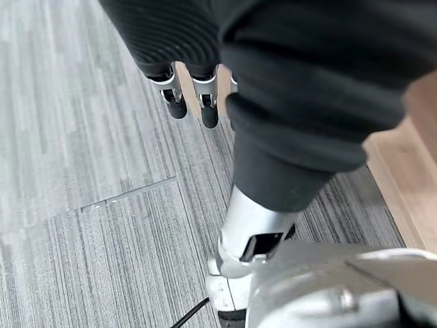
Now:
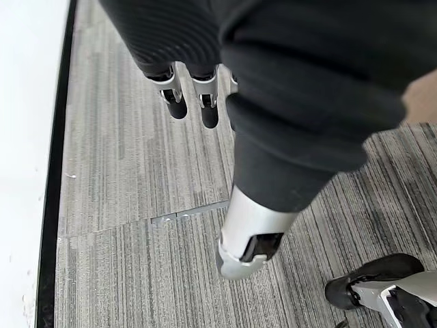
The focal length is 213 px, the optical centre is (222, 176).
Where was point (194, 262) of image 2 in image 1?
[126, 241]
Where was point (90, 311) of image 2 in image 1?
[32, 298]
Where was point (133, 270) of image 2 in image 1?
[69, 255]
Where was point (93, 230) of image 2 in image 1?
[25, 225]
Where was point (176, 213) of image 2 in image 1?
[105, 200]
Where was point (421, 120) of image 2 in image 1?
hidden
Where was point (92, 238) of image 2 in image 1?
[24, 233]
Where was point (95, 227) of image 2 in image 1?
[26, 221]
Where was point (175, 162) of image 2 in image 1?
[100, 153]
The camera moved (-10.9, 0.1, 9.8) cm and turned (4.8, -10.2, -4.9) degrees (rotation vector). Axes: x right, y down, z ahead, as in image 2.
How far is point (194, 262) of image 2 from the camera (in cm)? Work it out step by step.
Same point in image 1: (126, 241)
Lens distortion: small
Without the rotation = (126, 241) rotated by (-4.8, 10.2, 4.9) degrees = (161, 250)
Disparity in x = 161 - 194 = -33 px
Pixels from centre = 161 - 222 = -61 px
Depth = (focal length * move right - pixels from centre * move ahead) / disparity = (213 * (-10.9) - (-61) * 9.8) / (-33) = (-2321.7 - (-597.8)) / (-33) = -1723.9 / (-33) = 52.2 cm
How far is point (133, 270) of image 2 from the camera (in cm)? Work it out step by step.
Same point in image 1: (69, 255)
Lens distortion: small
Without the rotation = (69, 255) rotated by (-4.8, 10.2, 4.9) degrees = (111, 255)
Disparity in x = 111 - 133 = -22 px
Pixels from centre = 111 - 222 = -111 px
Depth = (focal length * move right - pixels from centre * move ahead) / disparity = (213 * (-10.9) - (-111) * 9.8) / (-22) = (-2321.7 - (-1087.8)) / (-22) = -1233.9 / (-22) = 56.1 cm
